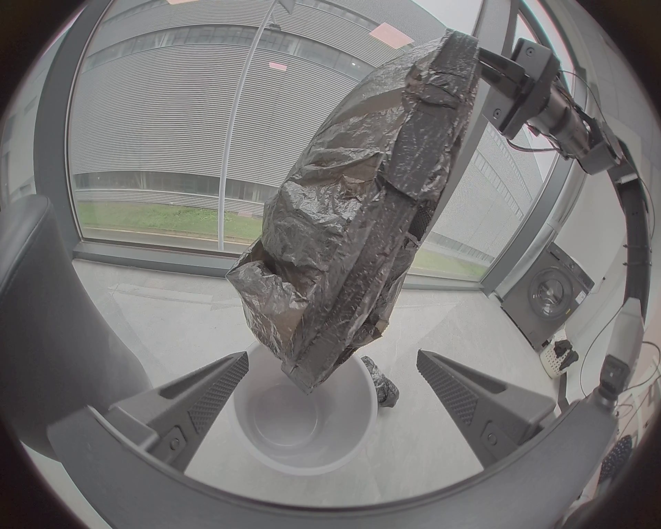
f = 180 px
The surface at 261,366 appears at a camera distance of 29 cm.
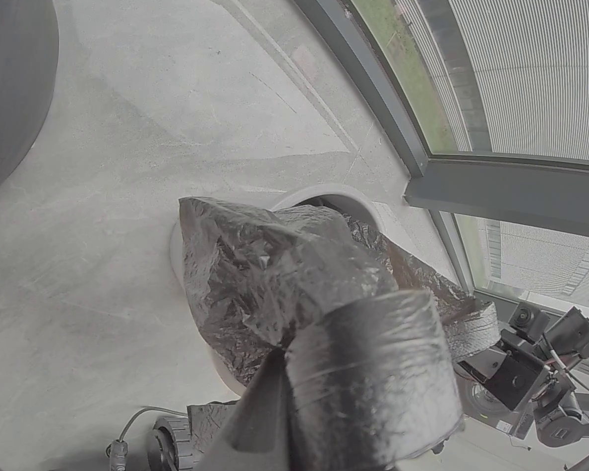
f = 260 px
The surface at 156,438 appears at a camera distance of 36 cm.
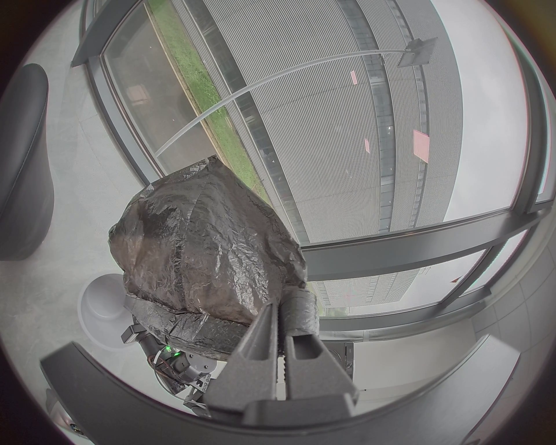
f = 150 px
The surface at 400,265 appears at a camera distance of 53 cm.
